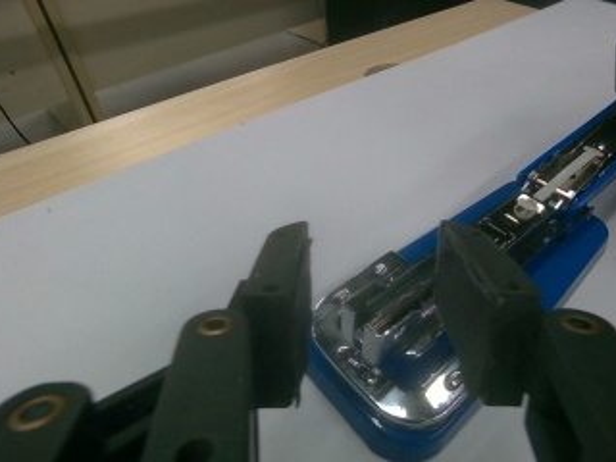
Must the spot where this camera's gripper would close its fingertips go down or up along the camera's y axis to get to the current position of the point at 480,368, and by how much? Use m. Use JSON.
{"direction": "down", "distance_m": 0.018}

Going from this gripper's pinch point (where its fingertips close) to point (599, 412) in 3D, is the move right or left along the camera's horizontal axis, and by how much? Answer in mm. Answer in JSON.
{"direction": "right", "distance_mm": 18}

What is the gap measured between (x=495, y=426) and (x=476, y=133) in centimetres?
16.6

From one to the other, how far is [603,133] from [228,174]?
0.574 feet

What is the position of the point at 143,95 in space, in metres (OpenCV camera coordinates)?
(-0.511, -0.423, 1.331)

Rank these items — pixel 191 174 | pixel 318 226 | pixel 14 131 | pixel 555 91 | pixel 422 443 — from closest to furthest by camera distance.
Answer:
pixel 422 443
pixel 318 226
pixel 191 174
pixel 555 91
pixel 14 131

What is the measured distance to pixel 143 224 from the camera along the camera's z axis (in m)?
0.195

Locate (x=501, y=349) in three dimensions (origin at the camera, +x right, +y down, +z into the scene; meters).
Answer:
(0.034, 0.021, 0.070)

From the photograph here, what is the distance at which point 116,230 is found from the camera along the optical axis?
193 mm

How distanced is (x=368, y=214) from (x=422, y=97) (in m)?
0.119

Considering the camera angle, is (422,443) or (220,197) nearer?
(422,443)

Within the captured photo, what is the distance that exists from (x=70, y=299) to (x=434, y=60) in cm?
28.0

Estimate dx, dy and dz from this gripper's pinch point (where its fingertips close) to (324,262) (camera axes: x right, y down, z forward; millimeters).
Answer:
(-10, 6, 60)

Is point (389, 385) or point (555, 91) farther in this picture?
point (555, 91)

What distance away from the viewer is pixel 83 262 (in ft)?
0.588

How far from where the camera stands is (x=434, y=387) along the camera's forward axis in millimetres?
117

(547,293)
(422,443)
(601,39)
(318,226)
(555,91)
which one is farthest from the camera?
(601,39)

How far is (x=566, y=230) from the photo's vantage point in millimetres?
154

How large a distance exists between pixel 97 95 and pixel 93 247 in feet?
4.067

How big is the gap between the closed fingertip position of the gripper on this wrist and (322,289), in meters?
0.054

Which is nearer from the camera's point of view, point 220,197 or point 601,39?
point 220,197

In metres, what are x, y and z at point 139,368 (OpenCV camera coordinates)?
(-0.056, 0.046, 0.144)

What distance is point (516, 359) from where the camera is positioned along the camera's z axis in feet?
0.232

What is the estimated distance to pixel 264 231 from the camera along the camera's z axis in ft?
0.614

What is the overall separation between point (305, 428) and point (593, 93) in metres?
0.280

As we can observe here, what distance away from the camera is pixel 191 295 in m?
0.165

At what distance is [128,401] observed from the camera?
0.217 ft
